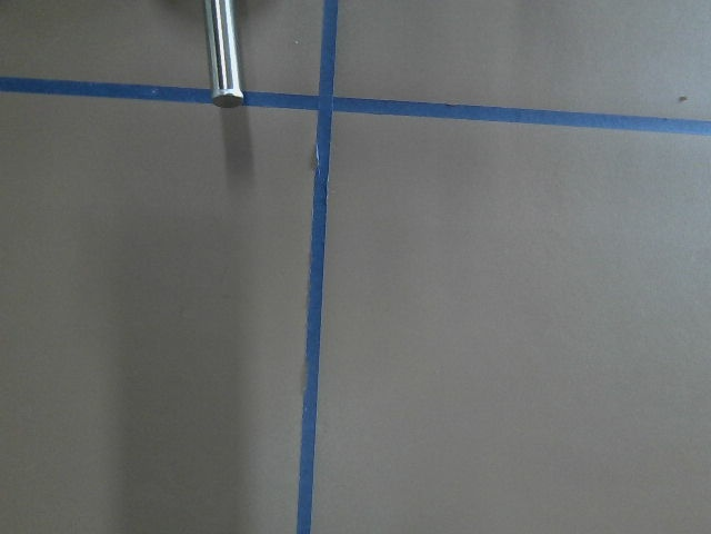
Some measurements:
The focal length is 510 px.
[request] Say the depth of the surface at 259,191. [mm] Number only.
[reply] 359
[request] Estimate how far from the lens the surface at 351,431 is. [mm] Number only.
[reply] 365
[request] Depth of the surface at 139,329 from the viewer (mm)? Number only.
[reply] 357
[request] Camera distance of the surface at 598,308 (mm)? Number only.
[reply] 372
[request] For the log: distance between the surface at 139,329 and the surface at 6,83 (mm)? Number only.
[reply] 191
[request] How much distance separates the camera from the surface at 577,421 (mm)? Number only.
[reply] 373
